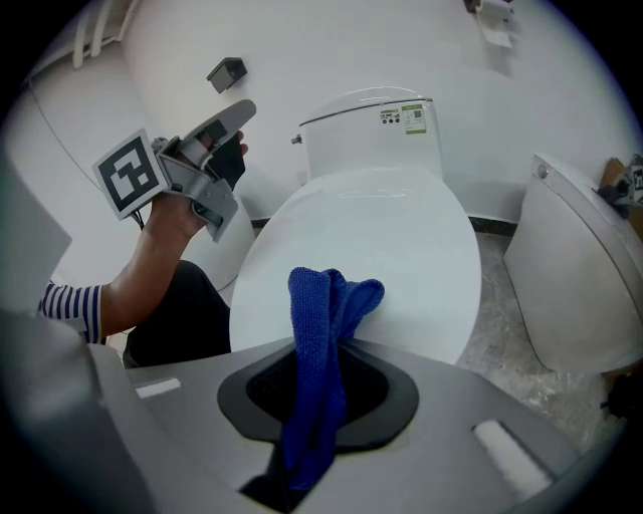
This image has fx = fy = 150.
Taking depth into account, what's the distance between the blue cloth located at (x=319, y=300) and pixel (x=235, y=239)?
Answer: 39.0 in
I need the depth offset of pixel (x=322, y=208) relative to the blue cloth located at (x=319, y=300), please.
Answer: 7.3 in
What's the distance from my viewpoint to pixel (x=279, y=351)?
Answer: 3.0 in
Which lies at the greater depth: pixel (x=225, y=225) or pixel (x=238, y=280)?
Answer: pixel (x=238, y=280)
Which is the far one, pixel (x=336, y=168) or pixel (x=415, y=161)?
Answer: pixel (x=336, y=168)
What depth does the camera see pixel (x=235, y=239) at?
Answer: 35.2 in
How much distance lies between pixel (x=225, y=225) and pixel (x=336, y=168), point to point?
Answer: 14.4 in
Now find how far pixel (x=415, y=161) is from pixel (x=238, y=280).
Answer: 18.6 in
